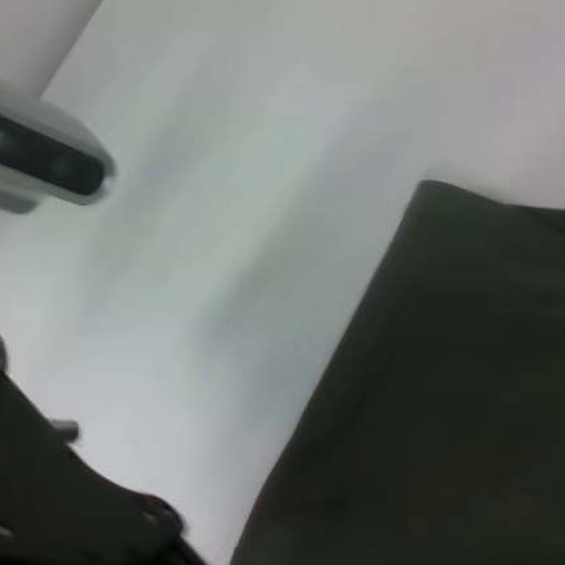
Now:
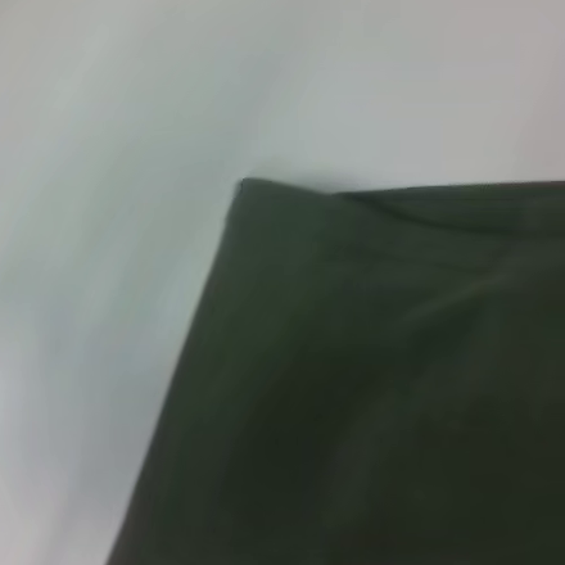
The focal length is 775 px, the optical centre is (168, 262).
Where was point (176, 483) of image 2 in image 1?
[325, 420]
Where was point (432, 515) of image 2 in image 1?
[545, 475]
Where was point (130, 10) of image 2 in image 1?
[328, 19]
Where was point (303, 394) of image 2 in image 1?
[449, 367]
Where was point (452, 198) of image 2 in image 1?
out of view
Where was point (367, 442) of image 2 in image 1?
[499, 412]
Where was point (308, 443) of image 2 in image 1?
[447, 406]
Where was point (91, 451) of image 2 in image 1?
[247, 386]
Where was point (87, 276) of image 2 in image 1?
[259, 243]
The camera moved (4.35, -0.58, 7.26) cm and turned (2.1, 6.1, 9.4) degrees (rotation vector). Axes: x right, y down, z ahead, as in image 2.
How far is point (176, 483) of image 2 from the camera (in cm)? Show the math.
Match in image 1: (325, 420)
Lens distortion: small
Without the rotation = (325, 420) rotated by (-2.1, -6.1, -9.4) degrees = (267, 426)
Disparity in x = 267 - 176 = 91 px
Pixels from centre = 267 - 168 = 99 px
Depth = (focal length * move right - pixels from centre * move ahead) / disparity = (775 * 4.35 - 99 * 7.26) / 91 = (3371.25 - 718.74) / 91 = 2652.51 / 91 = 29.1 cm
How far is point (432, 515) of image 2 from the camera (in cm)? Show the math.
Match in image 1: (545, 475)
Lens distortion: small
Without the rotation = (545, 475) rotated by (-2.1, -6.1, -9.4) degrees = (481, 439)
Disparity in y = 439 - 515 = -76 px
Pixels from centre = 439 - 262 = 177 px
Depth = (focal length * move down - pixels from centre * move ahead) / disparity = (775 * (-0.58) - 177 * 7.26) / (-76) = (-449.5 - 1285.02) / (-76) = -1734.52 / (-76) = 22.8 cm
